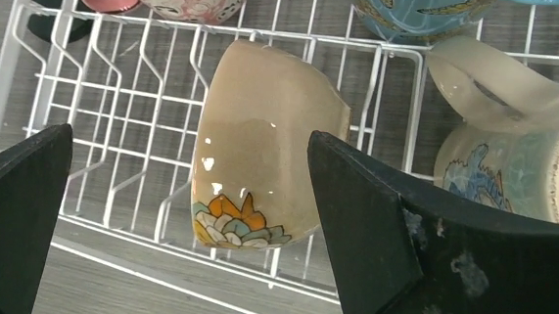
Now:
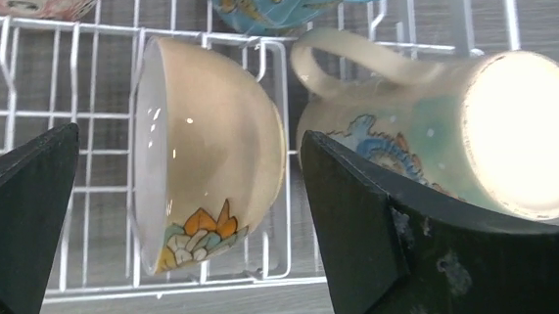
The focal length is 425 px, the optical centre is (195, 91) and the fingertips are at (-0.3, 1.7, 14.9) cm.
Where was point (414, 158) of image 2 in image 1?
[507, 204]
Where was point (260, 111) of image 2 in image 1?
[309, 113]
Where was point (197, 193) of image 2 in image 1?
[223, 180]
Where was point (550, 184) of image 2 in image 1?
out of view
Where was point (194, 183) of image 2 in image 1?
[220, 171]
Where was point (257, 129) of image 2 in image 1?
[294, 130]
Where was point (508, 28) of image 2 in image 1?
out of view
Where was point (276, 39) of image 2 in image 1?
[409, 47]
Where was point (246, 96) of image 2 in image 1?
[296, 100]
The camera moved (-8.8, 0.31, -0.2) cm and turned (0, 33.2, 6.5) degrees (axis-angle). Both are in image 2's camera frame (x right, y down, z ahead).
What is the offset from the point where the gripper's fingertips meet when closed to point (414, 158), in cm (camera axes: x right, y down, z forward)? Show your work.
In image 1: (507, 204)
Lens distortion: small
Without the rotation = (507, 204) rotated by (0, -33.2, -6.5) degrees = (226, 165)
Parallax in x = 226 - 414 = -188 px
Pixels from centre = 226 - 195 = 31 px
Depth = (focal length × move right - pixels from centre × move ahead) / parallax = (425 × (-8.8) - 31 × (-0.2)) / (-188) = (-3740 - (-6.2)) / (-188) = -3733.8 / (-188) = 19.9 cm
Right of the camera = (x - centre x) × depth / focal length = (414 - 195) × 19.9 / 425 = 10.3 cm
Down from the camera = (y - centre y) × depth / focal length = (158 - 91) × 19.9 / 425 = 3.1 cm
Offset = (right, down, depth) - fingertips = (10.3, 3.1, 19.9) - (-0.3, 1.7, 14.9) = (10.6, 1.4, 5.0) cm
Is that point where the fingertips would close? no
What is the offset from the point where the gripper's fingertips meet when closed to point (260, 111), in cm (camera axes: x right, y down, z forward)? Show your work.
In image 1: (309, 113)
Lens distortion: small
Without the rotation = (309, 113) rotated by (0, -33.2, -6.5) degrees = (58, 115)
Parallax in x = 58 - 260 = -202 px
Pixels from centre = 58 - 195 = -137 px
Depth = (focal length × move right - pixels from centre × move ahead) / parallax = (425 × (-8.8) - (-137) × (-0.2)) / (-202) = (-3740 - 27.4) / (-202) = -3767.4 / (-202) = 18.7 cm
Right of the camera = (x - centre x) × depth / focal length = (260 - 195) × 18.7 / 425 = 2.9 cm
Down from the camera = (y - centre y) × depth / focal length = (111 - 91) × 18.7 / 425 = 0.9 cm
Offset = (right, down, depth) - fingertips = (2.9, 0.9, 18.7) - (-0.3, 1.7, 14.9) = (3.2, -0.8, 3.8) cm
Is that point where the fingertips would close? no
